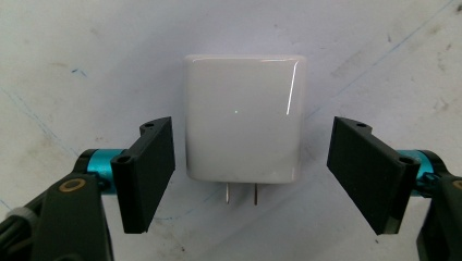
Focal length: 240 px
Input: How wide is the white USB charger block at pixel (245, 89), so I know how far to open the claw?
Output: I'd put it at 4.6 cm.
